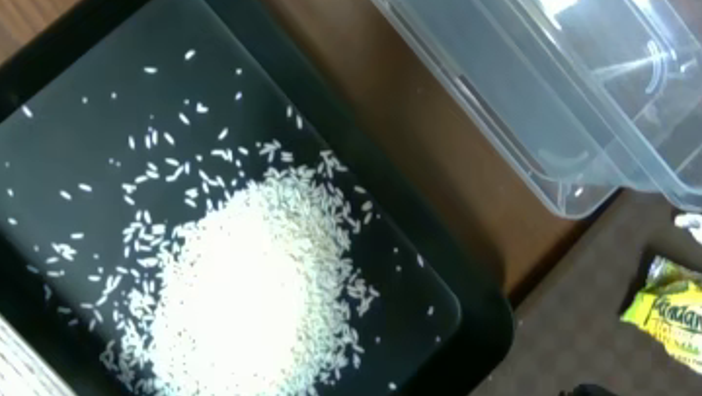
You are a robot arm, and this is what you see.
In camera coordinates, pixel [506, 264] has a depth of 38 centimetres.
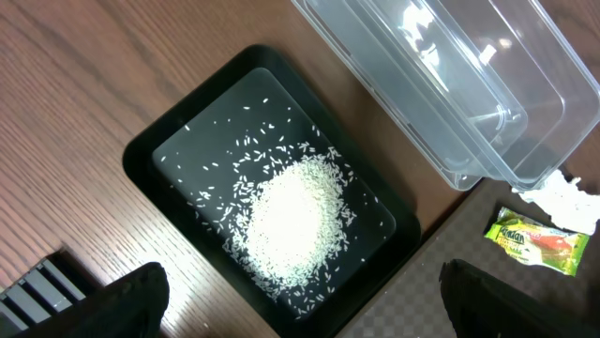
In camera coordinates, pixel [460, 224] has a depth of 37 centimetres.
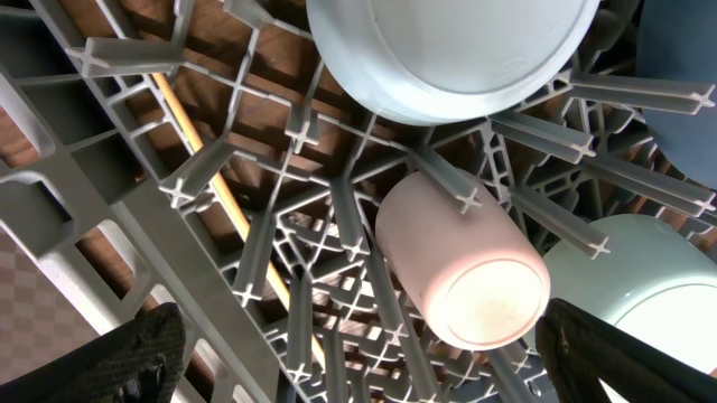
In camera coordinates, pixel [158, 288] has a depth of 18 centimetres.
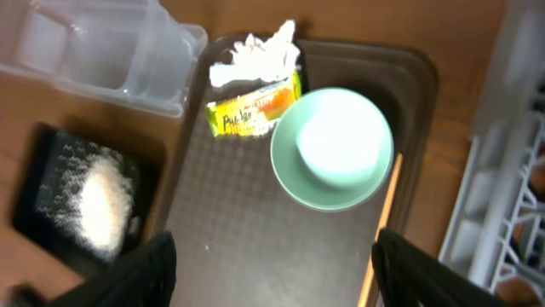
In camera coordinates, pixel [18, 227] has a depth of 48 centimetres.
